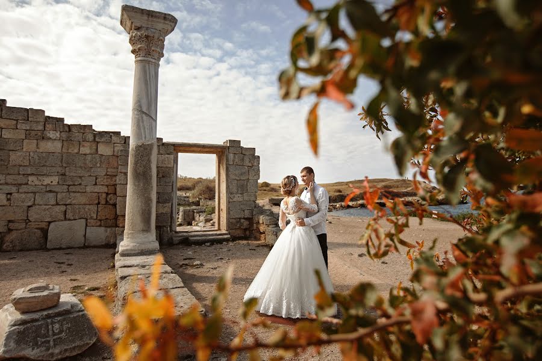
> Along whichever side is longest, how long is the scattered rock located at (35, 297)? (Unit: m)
Around 0.45 m.
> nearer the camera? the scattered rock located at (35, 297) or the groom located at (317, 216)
The scattered rock.
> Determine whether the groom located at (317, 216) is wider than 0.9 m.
No.
